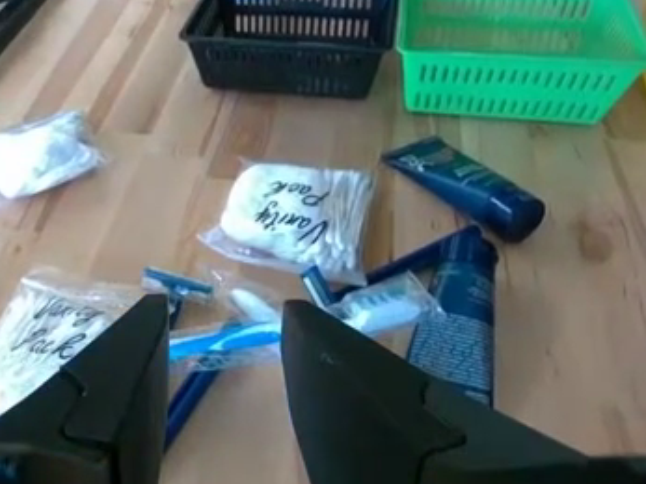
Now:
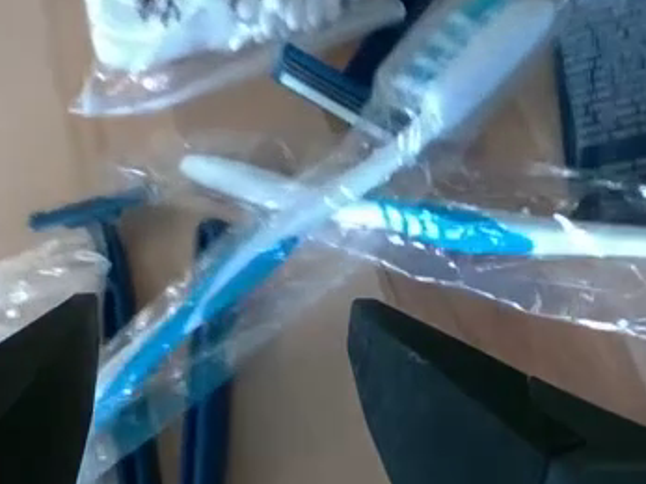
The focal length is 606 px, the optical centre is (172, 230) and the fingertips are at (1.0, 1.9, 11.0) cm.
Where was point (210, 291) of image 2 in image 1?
[229, 337]
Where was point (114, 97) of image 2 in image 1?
[220, 243]
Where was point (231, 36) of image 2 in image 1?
[289, 251]
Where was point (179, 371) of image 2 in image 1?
[199, 359]
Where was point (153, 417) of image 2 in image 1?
[179, 368]
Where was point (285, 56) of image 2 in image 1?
[310, 271]
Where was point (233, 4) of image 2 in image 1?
[298, 240]
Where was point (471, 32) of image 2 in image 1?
[388, 301]
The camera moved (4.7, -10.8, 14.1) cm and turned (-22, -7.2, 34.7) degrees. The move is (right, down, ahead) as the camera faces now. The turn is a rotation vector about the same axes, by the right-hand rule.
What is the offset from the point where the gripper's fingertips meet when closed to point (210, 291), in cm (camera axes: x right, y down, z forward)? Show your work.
In image 1: (229, 337)
Lens distortion: small
Without the rotation = (229, 337) rotated by (22, 7.2, -34.7) degrees = (288, 37)
Disparity in y = 37 - 291 = -254 px
Pixels from centre = 37 - 230 = -193 px
Depth = (focal length * move down - pixels from centre * move ahead) / disparity = (606 * (-10.8) - (-193) * 14.1) / (-254) = (-6544.8 - (-2721.3)) / (-254) = -3823.5 / (-254) = 15.1 cm
Right of the camera = (x - centre x) * depth / focal length = (210 - 172) * 15.1 / 606 = 0.9 cm
Down from the camera = (y - centre y) * depth / focal length = (291 - 230) * 15.1 / 606 = 1.5 cm
Offset = (right, down, depth) - fingertips = (0.9, 1.5, 15.1) - (1.0, 1.9, 11.0) = (-0.1, -0.4, 4.1) cm
Between the fingers? no
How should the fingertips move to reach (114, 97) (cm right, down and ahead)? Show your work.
In image 1: (220, 243)
Lens distortion: small
Without the rotation = (220, 243) rotated by (22, 7.2, -34.7) degrees = (226, -45)
Disparity in y = -45 - 97 = -142 px
Pixels from centre = -45 - 230 = -275 px
Depth = (focal length * move down - pixels from centre * move ahead) / disparity = (606 * (-10.8) - (-275) * 14.1) / (-142) = (-6544.8 - (-3877.5)) / (-142) = -2667.3 / (-142) = 18.8 cm
Right of the camera = (x - centre x) * depth / focal length = (114 - 172) * 18.8 / 606 = -1.8 cm
Down from the camera = (y - centre y) * depth / focal length = (97 - 230) * 18.8 / 606 = -4.1 cm
Offset = (right, down, depth) - fingertips = (-1.8, -4.1, 18.8) - (1.0, 1.9, 11.0) = (-2.8, -6.0, 7.8) cm
Between the fingers? no
